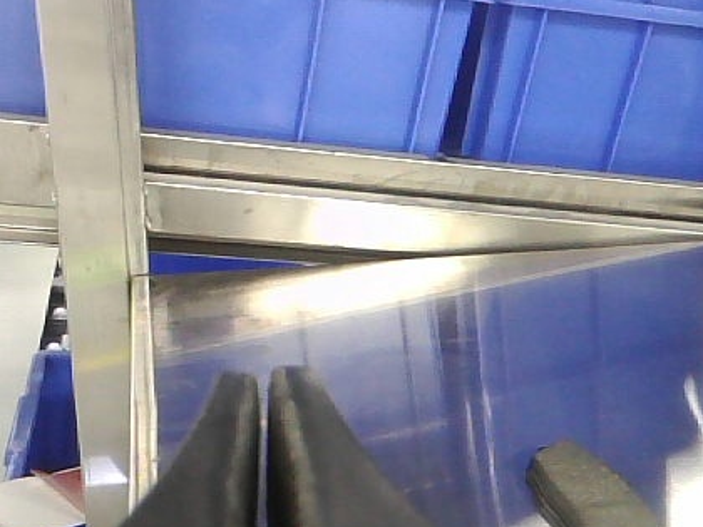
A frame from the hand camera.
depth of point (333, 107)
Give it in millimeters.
709 mm

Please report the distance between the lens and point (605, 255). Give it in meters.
0.72 m

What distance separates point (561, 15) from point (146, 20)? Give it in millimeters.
361 mm

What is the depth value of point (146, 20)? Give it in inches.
25 in

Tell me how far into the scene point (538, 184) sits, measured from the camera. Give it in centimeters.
75 cm

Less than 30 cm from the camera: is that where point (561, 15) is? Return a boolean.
false

